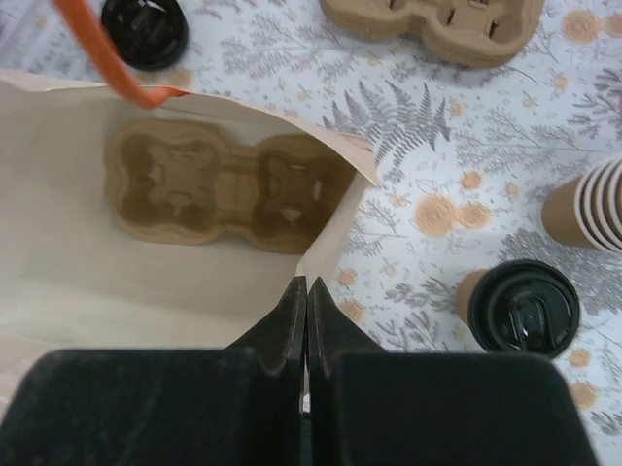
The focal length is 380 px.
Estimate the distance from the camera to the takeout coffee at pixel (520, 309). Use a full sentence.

The distance from the camera to the takeout coffee at pixel (520, 309) is 0.306 m.

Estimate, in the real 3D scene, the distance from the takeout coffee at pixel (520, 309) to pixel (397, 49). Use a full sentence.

The takeout coffee at pixel (520, 309) and pixel (397, 49) are 0.307 m apart.

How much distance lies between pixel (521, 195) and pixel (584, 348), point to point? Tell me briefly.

Straight-line distance, pixel (521, 195) to pixel (584, 348): 0.175 m.

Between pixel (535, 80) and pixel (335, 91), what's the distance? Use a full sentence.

Pixel (535, 80) and pixel (335, 91) are 0.221 m apart.

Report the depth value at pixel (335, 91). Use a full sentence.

Pixel (335, 91) is at a depth of 0.431 m.

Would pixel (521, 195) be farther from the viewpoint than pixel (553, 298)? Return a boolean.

true

